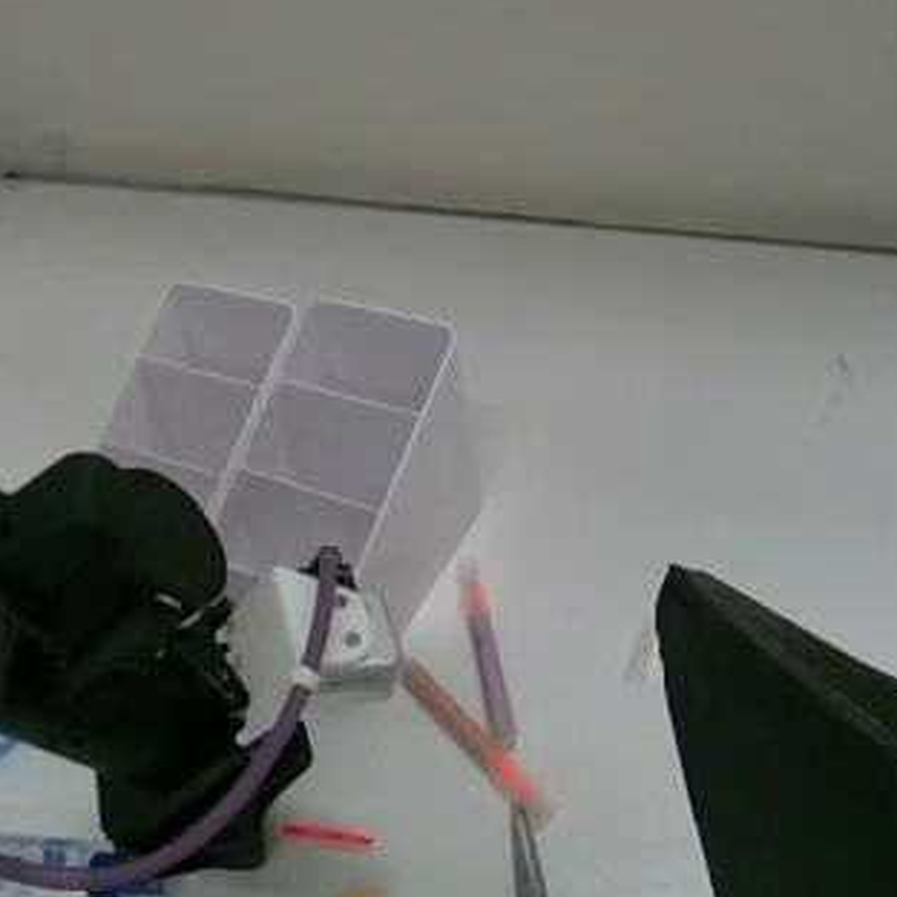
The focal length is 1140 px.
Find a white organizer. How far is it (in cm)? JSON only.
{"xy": [311, 429], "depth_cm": 64.2}
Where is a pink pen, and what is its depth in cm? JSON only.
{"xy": [475, 610], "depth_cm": 62.6}
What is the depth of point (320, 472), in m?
0.67
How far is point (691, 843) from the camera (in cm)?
51.5
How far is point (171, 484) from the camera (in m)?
0.41
